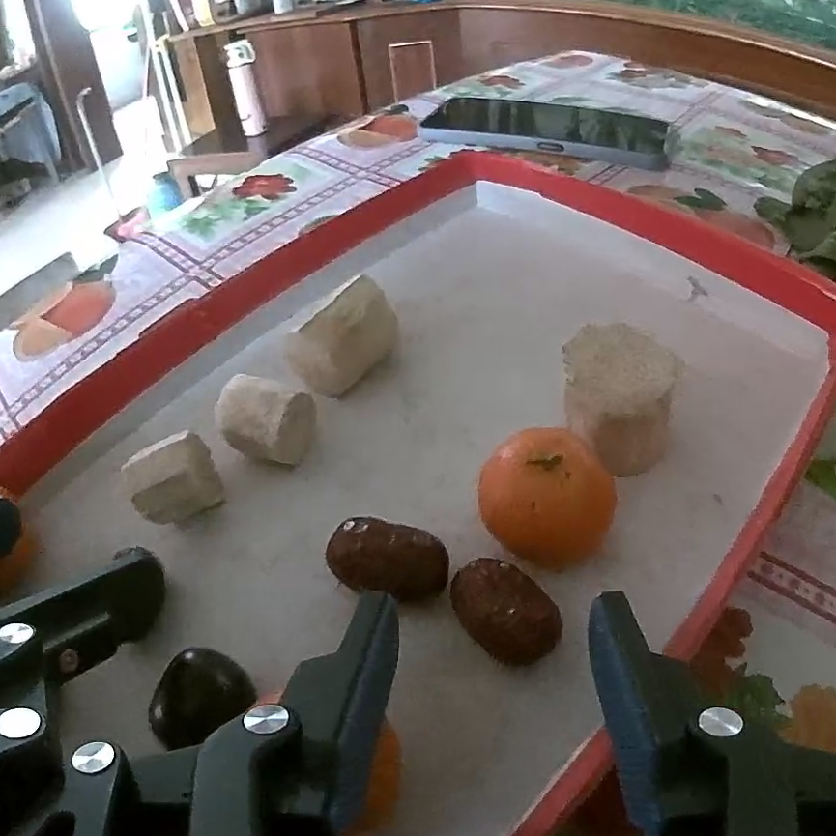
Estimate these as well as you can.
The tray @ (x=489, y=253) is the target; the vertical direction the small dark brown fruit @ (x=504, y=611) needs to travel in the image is up.
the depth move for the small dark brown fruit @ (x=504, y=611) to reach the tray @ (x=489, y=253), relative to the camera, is farther
